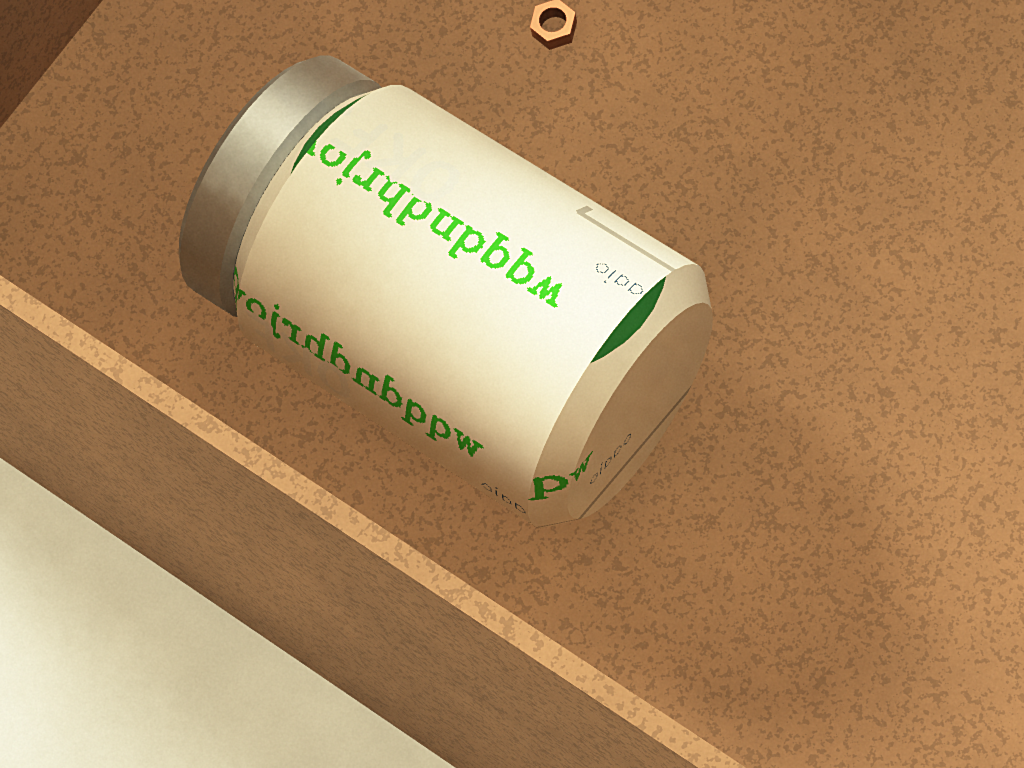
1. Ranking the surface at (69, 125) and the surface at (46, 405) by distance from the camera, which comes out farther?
The surface at (69, 125) lies farther out.
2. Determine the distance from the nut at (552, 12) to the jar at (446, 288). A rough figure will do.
Straight line: 114 millimetres.
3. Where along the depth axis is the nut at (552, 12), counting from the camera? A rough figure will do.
Somewhere near 797 millimetres.
